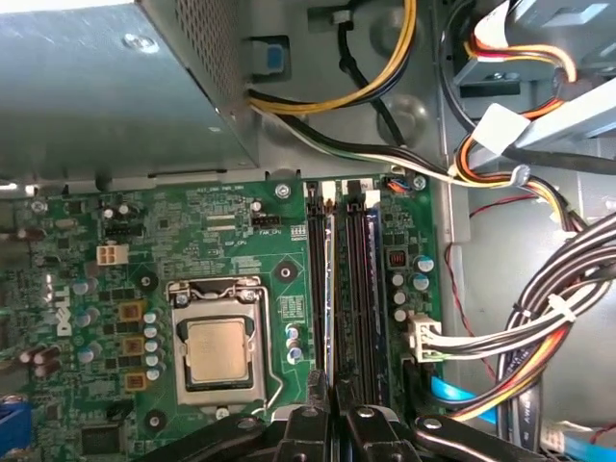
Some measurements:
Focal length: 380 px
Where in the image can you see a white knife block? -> not in the image
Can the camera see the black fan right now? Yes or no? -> no
Could you tell me how far apart the socket near x=218, y=352 and point x=559, y=264 really are? Round it. -> 16 cm
Are the camera and point x=598, y=365 separated by more than 10 cm? Yes or no? -> yes
Distance from the green board near x=192, y=242 to point x=312, y=445? Round it. -> 14 cm
Along the viewing direction, how far away is point x=251, y=152? Round it. -> 19 cm
